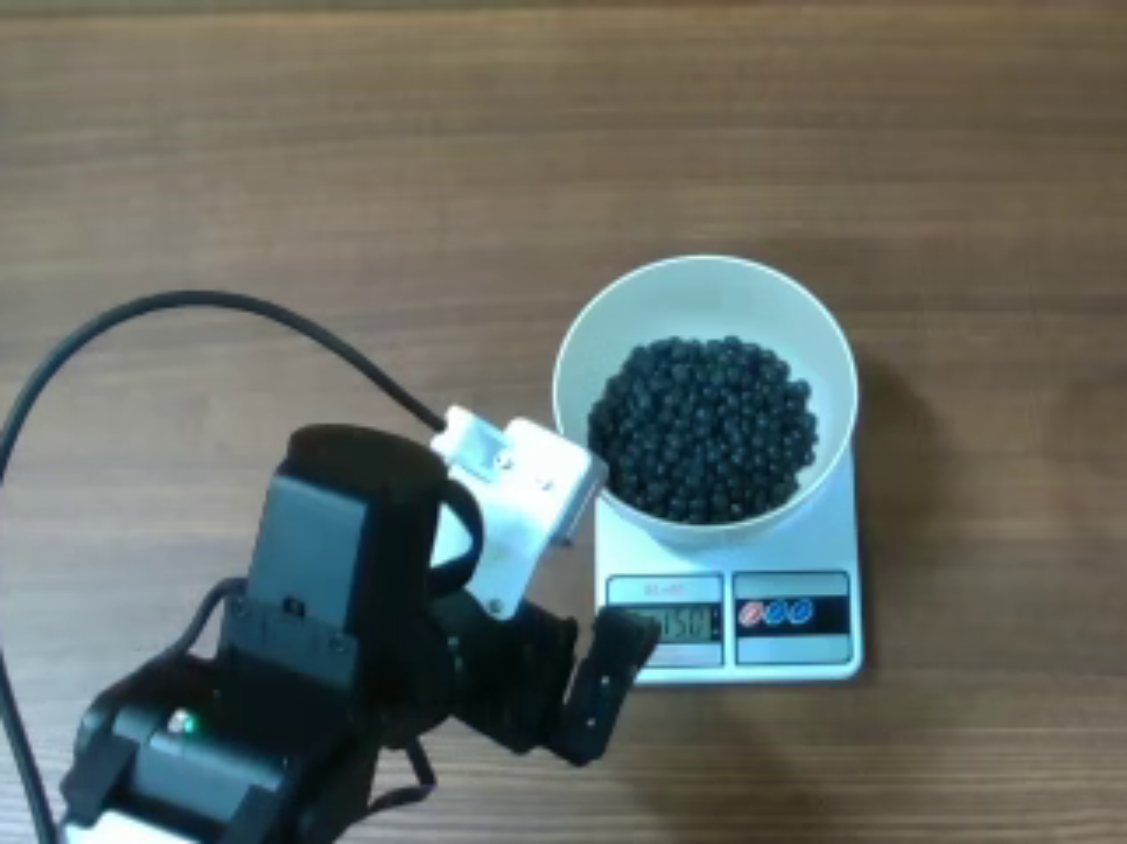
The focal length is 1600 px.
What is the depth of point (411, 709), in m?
0.608
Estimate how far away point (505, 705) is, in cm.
66.9
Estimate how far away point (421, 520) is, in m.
0.560
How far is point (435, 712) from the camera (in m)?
0.628
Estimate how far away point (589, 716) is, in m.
0.675
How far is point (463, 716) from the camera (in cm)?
68.1
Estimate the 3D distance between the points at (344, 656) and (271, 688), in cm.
3.2
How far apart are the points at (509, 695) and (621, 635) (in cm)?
5.3
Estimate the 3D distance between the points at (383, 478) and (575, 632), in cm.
13.1
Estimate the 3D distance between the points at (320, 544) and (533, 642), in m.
0.137
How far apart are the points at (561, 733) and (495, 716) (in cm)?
3.1
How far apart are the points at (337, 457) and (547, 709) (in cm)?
15.6
